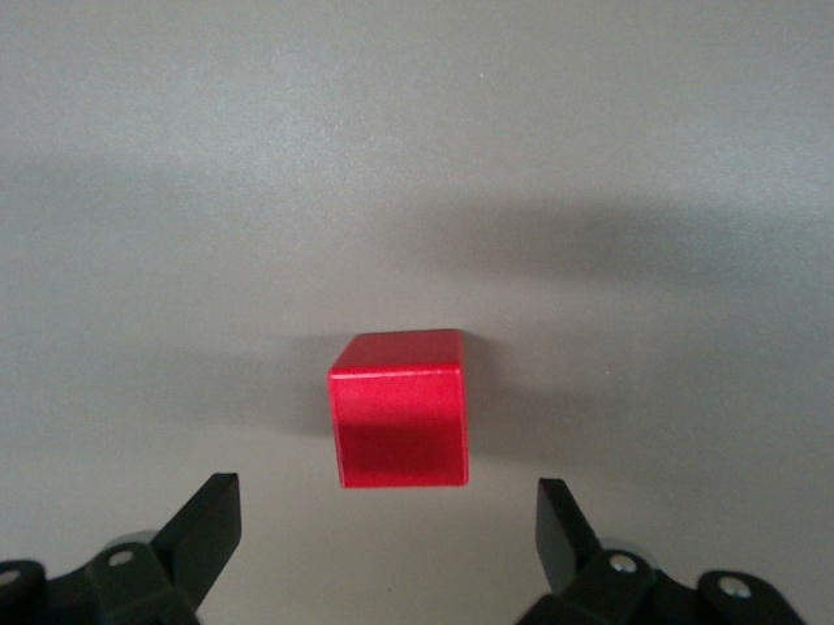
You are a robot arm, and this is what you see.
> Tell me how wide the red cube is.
Approx. 50 millimeters.
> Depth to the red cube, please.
Approx. 189 millimeters.
